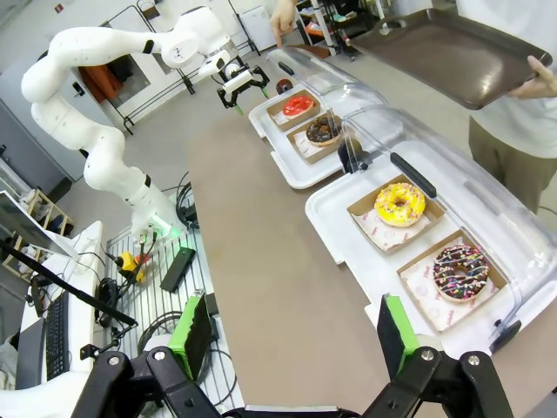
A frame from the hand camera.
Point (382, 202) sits 57.9 centimetres from the camera.
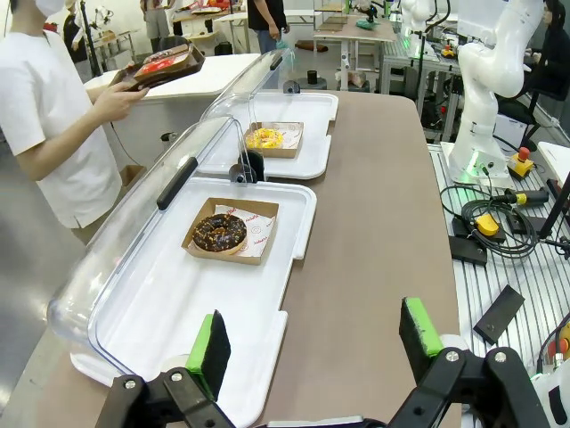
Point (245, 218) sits 58.3 centimetres from the camera.
